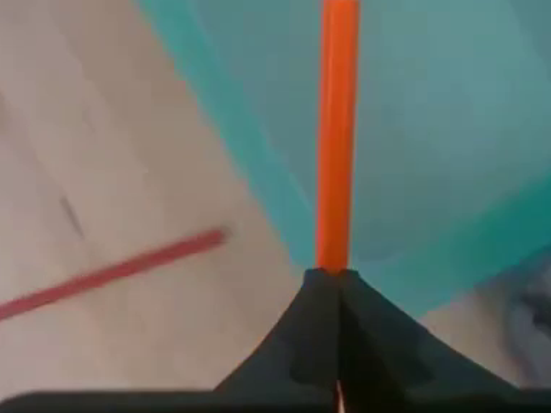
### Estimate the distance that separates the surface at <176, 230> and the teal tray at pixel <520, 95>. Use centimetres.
18.0 cm.

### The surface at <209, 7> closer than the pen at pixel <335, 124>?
No.

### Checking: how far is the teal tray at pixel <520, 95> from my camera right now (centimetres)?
21.2 cm.

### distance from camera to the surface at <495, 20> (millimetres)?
211 mm.

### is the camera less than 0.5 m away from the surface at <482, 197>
Yes.

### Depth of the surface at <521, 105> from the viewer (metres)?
0.212 m.

